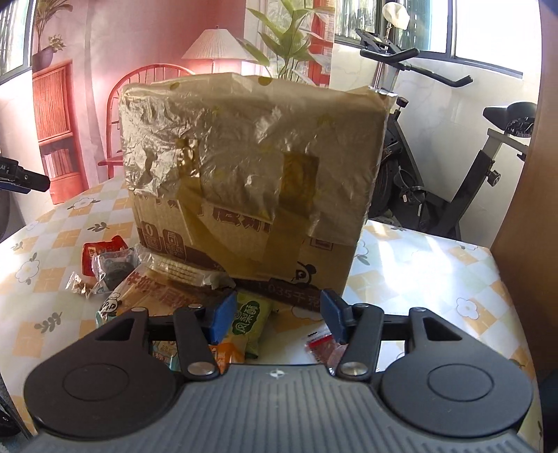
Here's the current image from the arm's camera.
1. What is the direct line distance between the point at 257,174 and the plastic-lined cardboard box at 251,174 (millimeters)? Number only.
6
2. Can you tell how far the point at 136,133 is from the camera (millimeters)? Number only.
247
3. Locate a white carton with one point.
not found
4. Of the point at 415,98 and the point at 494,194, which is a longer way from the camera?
point at 415,98
